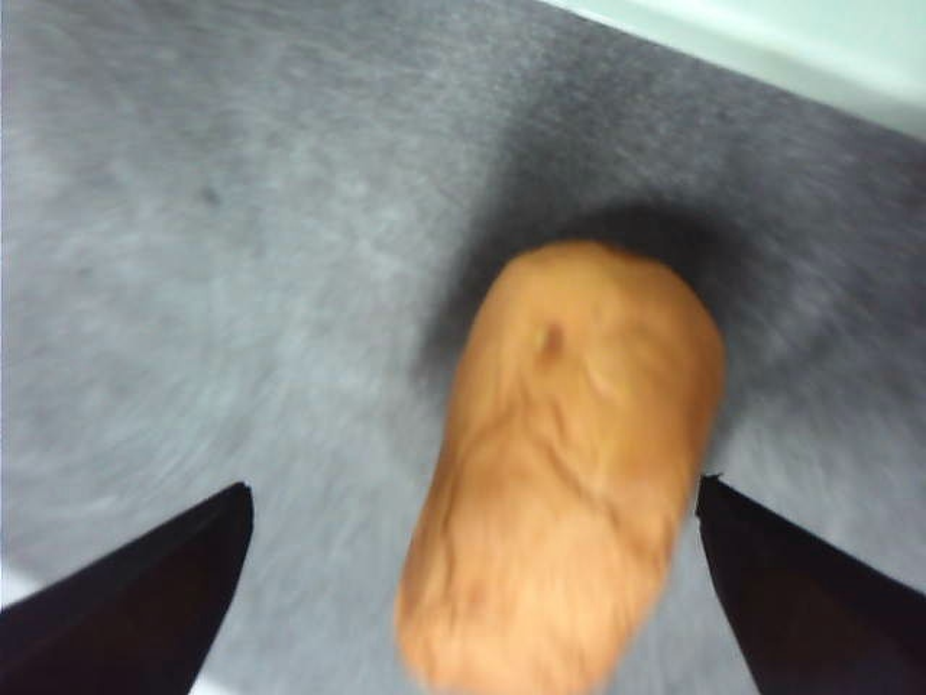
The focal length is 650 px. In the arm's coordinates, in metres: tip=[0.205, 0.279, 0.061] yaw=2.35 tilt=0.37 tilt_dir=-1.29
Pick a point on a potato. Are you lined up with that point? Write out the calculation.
Potato: pixel (572, 464)
Where the gripper would land: (480, 502)
Error right in the image ≈ 0.019 m
Error up in the image ≈ 0.014 m
Image right, in the arm's axes = (cos(yaw), sin(yaw)) = (cos(2.35), sin(2.35)) = (-0.703, 0.711)
Image up, in the arm's axes = (-sin(yaw), cos(yaw)) = (-0.711, -0.703)
Move = error right * image right + error up * image up = 0.019 * (-0.703, 0.711) + 0.014 * (-0.711, -0.703) = (-0.023, 0.004) m
Target = tip + move = (0.205, 0.279) + (-0.023, 0.004) = (0.182, 0.283) m
Distance to move = sqrt((-0.023)^2 + 0.004^2) = 0.023 m
Lined up (within 0.02 m)? 0.023 >= 0.02, so no
